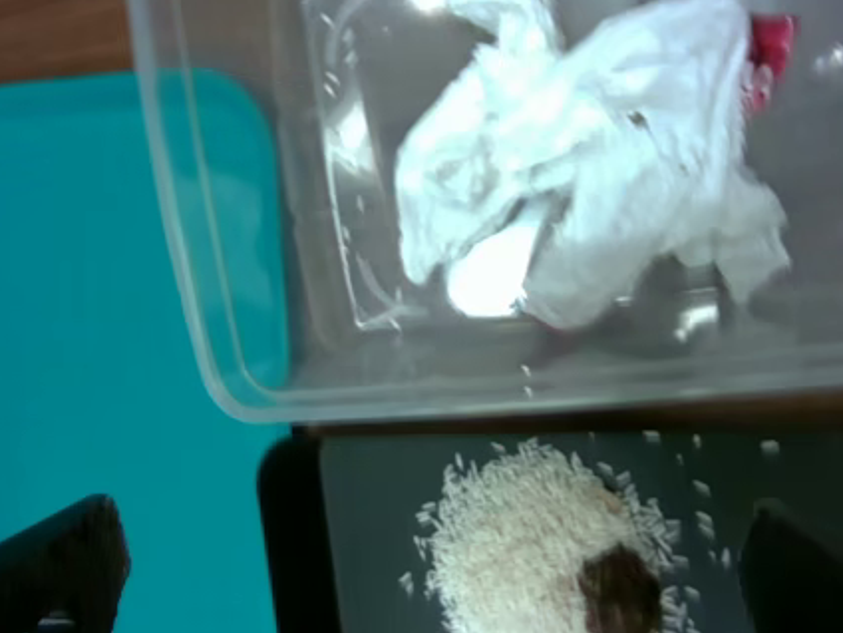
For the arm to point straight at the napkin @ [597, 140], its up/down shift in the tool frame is 2.8 cm up.
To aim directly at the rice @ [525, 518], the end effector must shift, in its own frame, down.
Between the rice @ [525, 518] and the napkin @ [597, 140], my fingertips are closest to the napkin.
